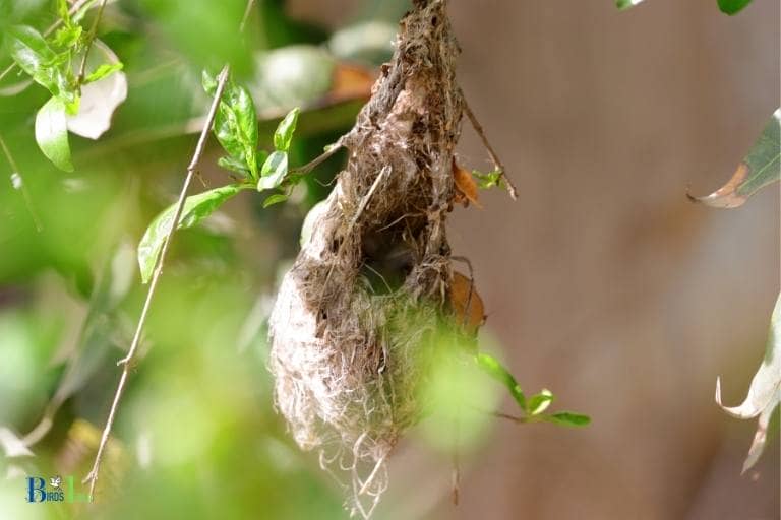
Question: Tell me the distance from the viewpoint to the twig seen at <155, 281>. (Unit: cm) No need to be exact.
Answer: 55 cm

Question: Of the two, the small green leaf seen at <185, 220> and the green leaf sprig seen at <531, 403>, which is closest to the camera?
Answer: the small green leaf

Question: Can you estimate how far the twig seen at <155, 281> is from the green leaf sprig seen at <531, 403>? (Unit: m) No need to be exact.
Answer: 0.21 m

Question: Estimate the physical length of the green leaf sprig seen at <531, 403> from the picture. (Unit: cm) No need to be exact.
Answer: 6 cm

